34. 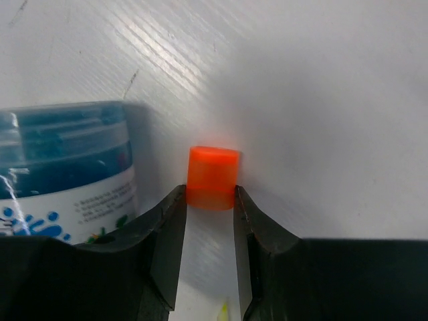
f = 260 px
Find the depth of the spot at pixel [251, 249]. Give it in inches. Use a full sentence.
The camera sees the spot at pixel [251, 249] at a depth of 2.6 inches.

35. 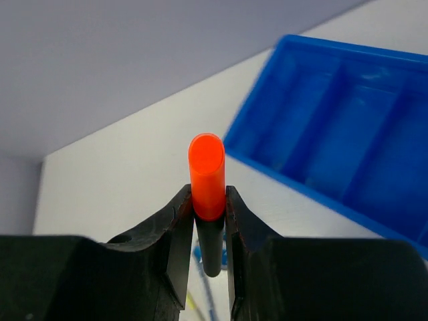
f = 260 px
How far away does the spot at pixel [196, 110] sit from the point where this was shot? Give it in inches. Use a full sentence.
The camera is separated from the spot at pixel [196, 110] by 21.3 inches.

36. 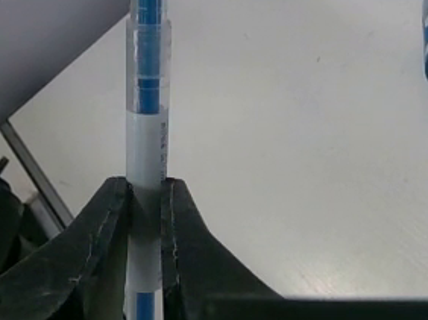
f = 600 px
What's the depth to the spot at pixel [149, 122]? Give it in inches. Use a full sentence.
Seen from the camera, the spot at pixel [149, 122] lies at a depth of 5.3 inches.

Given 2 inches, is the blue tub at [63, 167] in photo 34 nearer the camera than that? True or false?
False

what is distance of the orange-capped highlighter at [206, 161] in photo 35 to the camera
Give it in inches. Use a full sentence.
Along the camera's viewing axis, the orange-capped highlighter at [206, 161] in photo 35 is 4.2 inches out.

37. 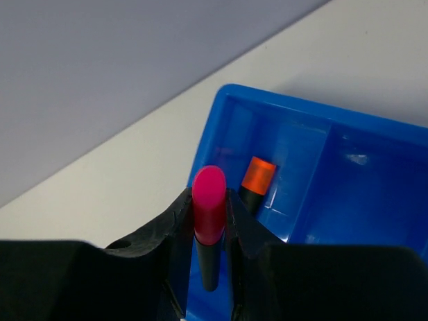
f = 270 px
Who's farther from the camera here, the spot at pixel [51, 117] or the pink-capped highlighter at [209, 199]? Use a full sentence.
Of the spot at pixel [51, 117] and the pink-capped highlighter at [209, 199], the one with the larger depth is the spot at pixel [51, 117].

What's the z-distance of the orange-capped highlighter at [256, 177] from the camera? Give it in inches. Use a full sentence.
The photo places the orange-capped highlighter at [256, 177] at a depth of 10.5 inches.

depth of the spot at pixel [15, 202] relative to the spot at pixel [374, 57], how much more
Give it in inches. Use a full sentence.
Seen from the camera, the spot at pixel [15, 202] lies further off than the spot at pixel [374, 57] by about 10.2 inches.

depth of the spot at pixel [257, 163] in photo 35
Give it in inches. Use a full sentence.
The spot at pixel [257, 163] in photo 35 appears at a camera distance of 13.6 inches.

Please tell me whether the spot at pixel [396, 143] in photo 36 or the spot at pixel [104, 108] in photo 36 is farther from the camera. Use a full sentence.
Checking the spot at pixel [396, 143] in photo 36 against the spot at pixel [104, 108] in photo 36, the farther from the camera turns out to be the spot at pixel [104, 108] in photo 36.

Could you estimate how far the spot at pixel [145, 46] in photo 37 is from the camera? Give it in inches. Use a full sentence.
The distance between the lens and the spot at pixel [145, 46] in photo 37 is 9.8 inches.

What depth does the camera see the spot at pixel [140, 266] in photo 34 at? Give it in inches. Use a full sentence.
Along the camera's viewing axis, the spot at pixel [140, 266] in photo 34 is 2.6 inches out.

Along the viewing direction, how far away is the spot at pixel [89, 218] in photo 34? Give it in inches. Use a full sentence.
Looking through the camera, the spot at pixel [89, 218] in photo 34 is about 3.9 inches away.

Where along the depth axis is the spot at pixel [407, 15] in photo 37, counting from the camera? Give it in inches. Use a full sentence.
The camera sees the spot at pixel [407, 15] in photo 37 at a depth of 9.2 inches.

